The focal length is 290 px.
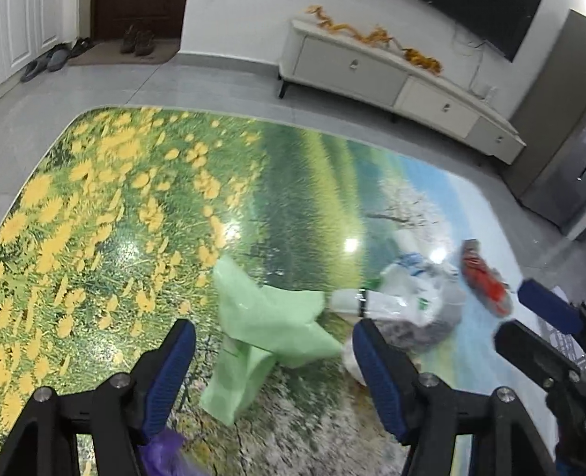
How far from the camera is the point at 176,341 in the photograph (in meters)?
0.091

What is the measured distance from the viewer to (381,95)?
1.390 metres

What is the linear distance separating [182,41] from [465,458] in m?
1.940

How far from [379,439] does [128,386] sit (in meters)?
0.158

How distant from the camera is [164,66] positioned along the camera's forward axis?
1.381 m

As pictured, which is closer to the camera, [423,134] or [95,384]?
[95,384]

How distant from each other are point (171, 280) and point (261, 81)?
5.272ft

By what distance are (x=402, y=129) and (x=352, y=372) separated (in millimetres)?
1761

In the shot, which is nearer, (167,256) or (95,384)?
(95,384)

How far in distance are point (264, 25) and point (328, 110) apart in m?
0.630

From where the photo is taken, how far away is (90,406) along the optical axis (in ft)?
0.187

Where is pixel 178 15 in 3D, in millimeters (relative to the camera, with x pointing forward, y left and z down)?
(1535, 813, -1675)

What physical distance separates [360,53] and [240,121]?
124.6 cm

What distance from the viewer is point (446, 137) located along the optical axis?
6.042 feet

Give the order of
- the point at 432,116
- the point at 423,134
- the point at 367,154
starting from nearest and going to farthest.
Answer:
the point at 367,154, the point at 432,116, the point at 423,134

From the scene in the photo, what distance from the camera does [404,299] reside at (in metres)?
0.179

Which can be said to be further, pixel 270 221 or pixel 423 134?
pixel 423 134

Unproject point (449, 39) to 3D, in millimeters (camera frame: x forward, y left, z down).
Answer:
(1286, -1009, -1252)

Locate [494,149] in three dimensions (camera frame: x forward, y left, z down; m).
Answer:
(1.646, -1.471, -0.649)

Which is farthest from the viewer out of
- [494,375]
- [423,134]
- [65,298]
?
[423,134]

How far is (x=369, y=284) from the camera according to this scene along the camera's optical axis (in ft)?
0.717

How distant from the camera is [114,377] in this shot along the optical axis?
0.066 m

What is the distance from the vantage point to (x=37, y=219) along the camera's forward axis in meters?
0.165
